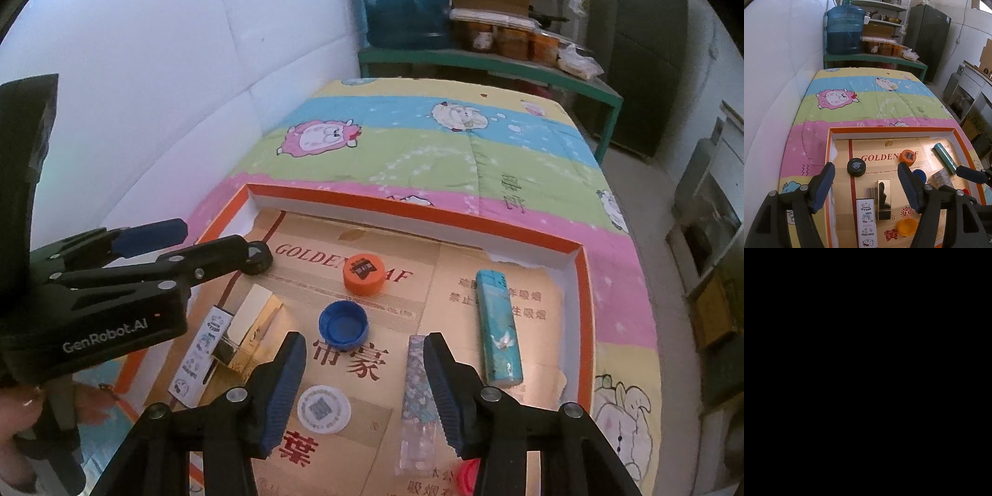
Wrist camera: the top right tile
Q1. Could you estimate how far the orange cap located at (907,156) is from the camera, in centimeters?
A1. 19.6

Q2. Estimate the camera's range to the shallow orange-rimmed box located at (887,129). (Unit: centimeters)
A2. 21.8

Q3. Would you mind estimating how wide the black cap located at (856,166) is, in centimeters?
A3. 3.0

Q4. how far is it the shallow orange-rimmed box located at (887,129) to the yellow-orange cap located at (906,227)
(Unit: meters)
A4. 0.173

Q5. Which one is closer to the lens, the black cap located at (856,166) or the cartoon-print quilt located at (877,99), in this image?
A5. black cap

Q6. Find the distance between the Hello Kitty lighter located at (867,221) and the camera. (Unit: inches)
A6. 4.9

